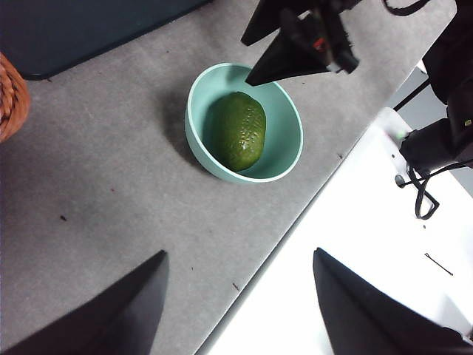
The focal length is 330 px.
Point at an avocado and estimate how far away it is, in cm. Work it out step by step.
Pixel: (239, 131)
Endpoints: (211, 131), (264, 131)
Apparent size = 264 - 211 = 53 px
Actual size ≈ 5.2 cm
Distance = focal length × actual size / apparent size = 330 × 5.2 / 53 = 32.4 cm
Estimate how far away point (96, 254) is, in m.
0.269
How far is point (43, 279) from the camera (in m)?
0.248
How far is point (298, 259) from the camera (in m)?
0.358
